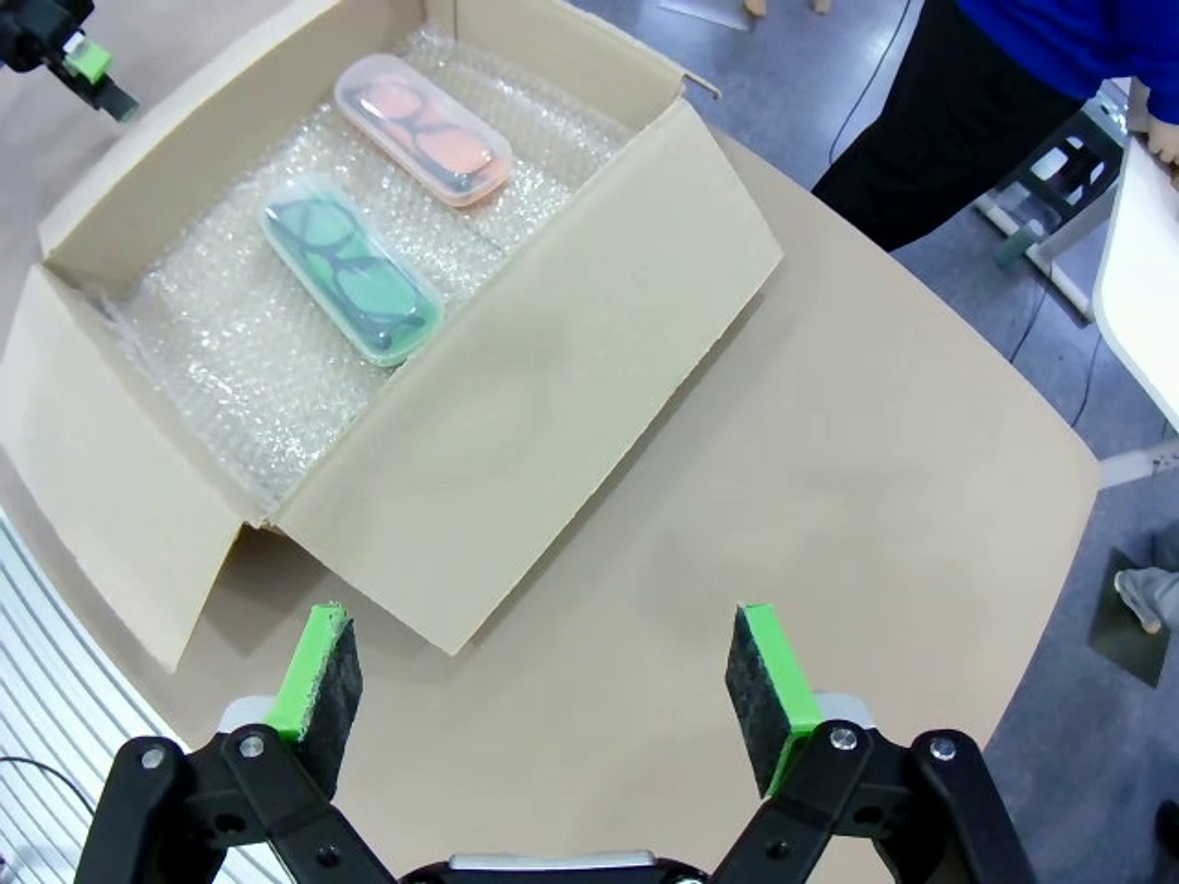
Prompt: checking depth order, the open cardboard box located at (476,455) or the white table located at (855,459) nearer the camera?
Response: Measured from the camera, the closer of the open cardboard box located at (476,455) and the white table located at (855,459) is the open cardboard box.

